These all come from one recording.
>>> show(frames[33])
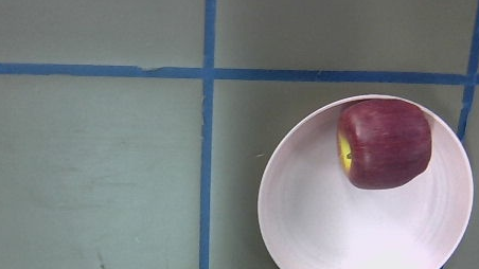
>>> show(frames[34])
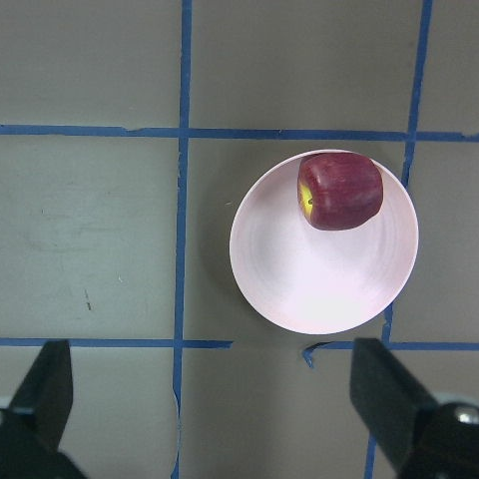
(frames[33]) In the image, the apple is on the right.
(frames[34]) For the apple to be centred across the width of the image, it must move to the left.
